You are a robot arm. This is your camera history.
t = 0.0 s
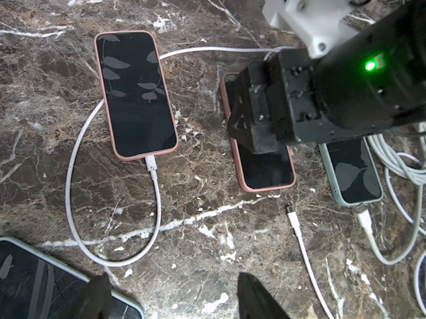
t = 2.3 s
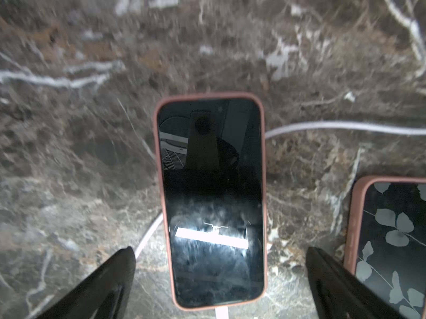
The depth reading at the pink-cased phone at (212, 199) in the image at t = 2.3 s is 5.2 inches.
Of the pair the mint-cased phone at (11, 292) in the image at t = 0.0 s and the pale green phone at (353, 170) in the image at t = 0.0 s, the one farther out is the pale green phone.
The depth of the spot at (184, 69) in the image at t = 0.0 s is 11.4 inches.
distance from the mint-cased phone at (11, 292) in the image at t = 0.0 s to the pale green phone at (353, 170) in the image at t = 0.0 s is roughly 15.9 inches
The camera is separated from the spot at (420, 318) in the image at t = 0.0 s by 12.5 inches.
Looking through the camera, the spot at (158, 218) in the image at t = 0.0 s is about 8.7 inches away.
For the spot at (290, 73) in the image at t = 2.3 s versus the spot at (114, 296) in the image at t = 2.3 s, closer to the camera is the spot at (114, 296) in the image at t = 2.3 s.
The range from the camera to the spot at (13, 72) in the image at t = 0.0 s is 8.0 inches.
